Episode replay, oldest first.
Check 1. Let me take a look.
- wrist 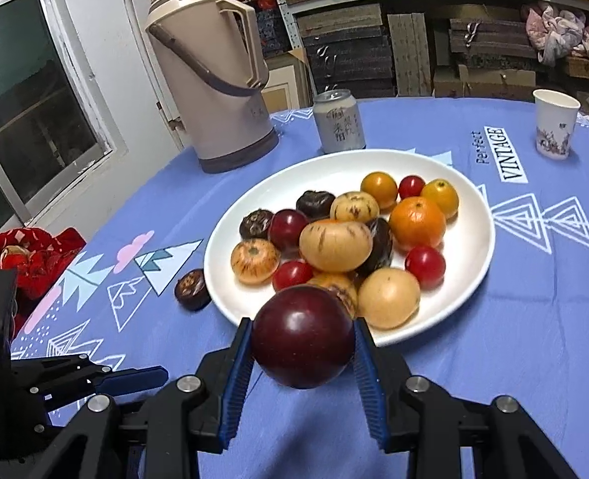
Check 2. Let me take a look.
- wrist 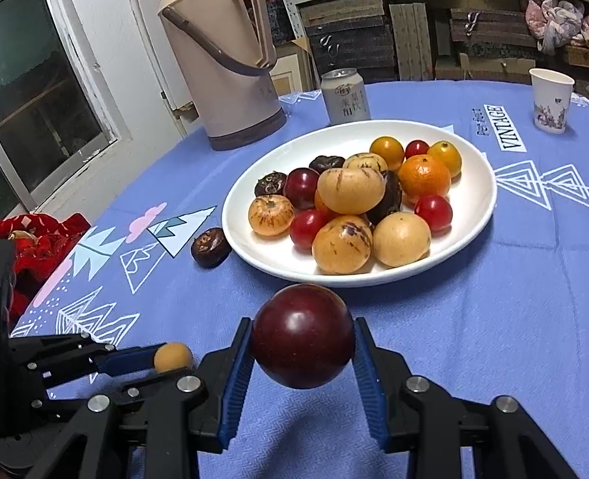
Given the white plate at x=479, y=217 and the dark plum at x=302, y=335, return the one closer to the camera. The dark plum.
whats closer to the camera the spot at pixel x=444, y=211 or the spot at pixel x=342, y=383 The spot at pixel x=342, y=383.
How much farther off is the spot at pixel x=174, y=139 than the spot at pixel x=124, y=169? About 208 mm.
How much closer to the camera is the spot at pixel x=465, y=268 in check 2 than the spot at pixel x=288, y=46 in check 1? 1081 mm.
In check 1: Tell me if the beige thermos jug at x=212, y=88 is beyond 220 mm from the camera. Yes.
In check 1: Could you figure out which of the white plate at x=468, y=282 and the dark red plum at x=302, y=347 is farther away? The white plate.
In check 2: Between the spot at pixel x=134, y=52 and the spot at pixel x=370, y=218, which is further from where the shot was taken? The spot at pixel x=134, y=52.
